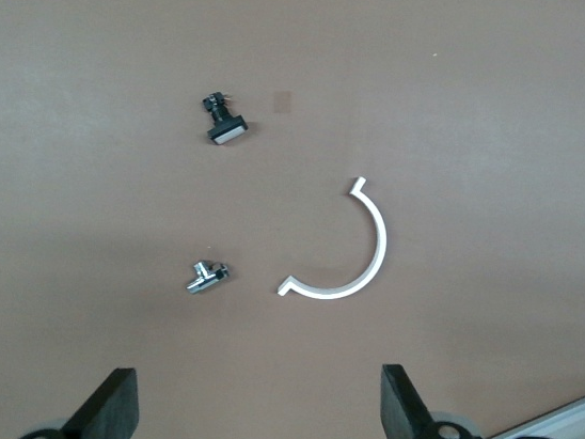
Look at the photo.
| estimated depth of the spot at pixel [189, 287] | 0.572 meters |
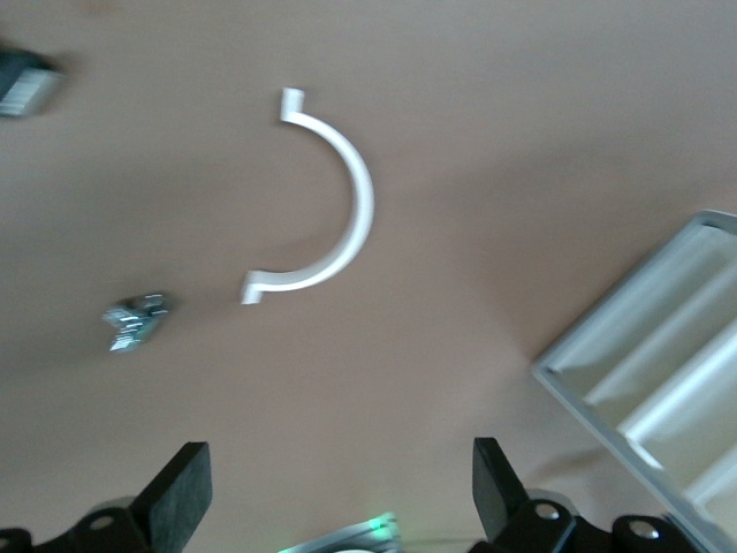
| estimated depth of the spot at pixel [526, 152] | 0.446 meters |
